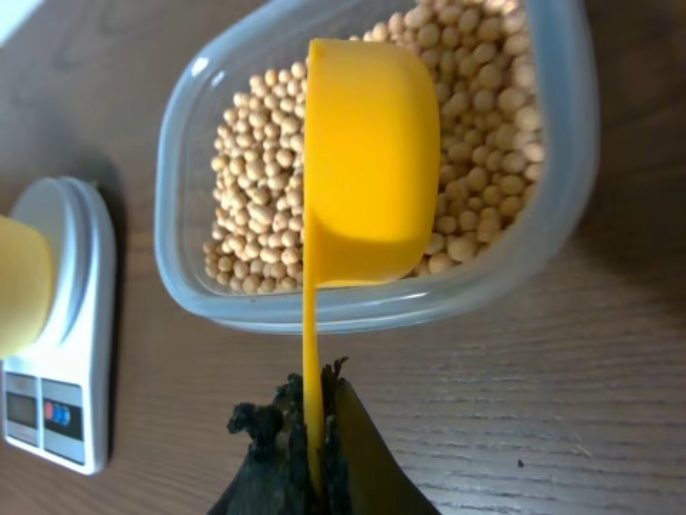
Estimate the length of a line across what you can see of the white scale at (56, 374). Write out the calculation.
Physical span ≈ 21.6 cm
Edges: (52, 461), (64, 178)
Span in the image = sqrt((64 - 52)^2 + (461 - 178)^2) = 283 px
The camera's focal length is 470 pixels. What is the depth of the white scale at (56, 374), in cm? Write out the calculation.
Distance from the camera = focal length * physical span / span in the image = 470 * 21.6 / 283 = 35.9 cm
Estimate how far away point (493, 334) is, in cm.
17.9
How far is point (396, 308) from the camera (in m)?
0.131
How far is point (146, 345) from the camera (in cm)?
31.7
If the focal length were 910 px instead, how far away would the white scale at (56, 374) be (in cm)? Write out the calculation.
Distance from the camera = focal length * physical span / span in the image = 910 * 21.6 / 283 = 69.5 cm
